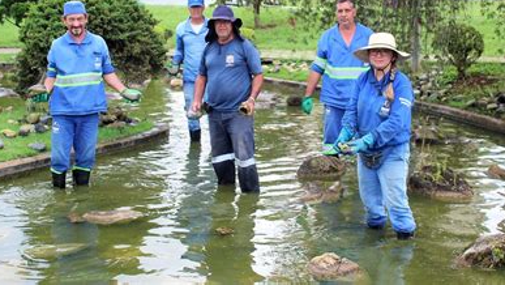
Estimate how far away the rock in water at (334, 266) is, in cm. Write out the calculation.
Edges: (306, 266), (359, 266)
Actual span ≈ 36.2 cm
Span in pixels = 359 − 306 = 53 px
Focal length ≈ 850 px
Depth = focal length × actual span / span in pixels = 850 × 36.2 / 53 = 580.6 cm
